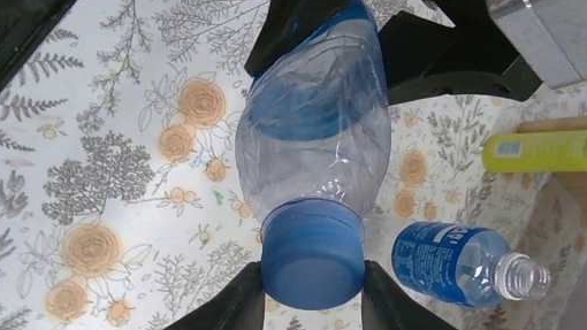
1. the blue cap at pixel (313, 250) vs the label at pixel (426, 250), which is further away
label
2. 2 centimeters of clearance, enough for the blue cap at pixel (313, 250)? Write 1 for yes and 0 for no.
0
